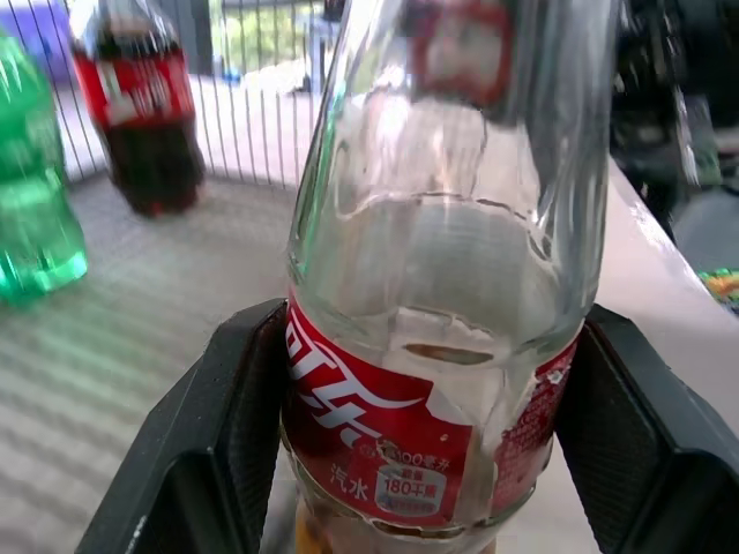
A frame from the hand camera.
Would the spot at x=103, y=297 be farther from the viewpoint than the spot at x=652, y=247? Format: JSON
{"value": false}

For the log: distance between the spot at x=113, y=449 and the spot at x=39, y=192 (centimeters)? Format: JSON
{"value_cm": 12.1}

Pick the nearer of the spot at x=113, y=449 and the spot at x=39, y=192. Format: JSON
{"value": "spot at x=113, y=449"}

At what distance from the camera does the spot at x=486, y=443 appear (centimeters)? Format: JSON
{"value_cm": 6.7}

Does the spot at x=651, y=405 sit beyond the 20 cm mark from the camera? Format: JSON
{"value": false}

Camera-to-spot at x=104, y=301 range (centimeters)? Format: JSON
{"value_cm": 23.5}

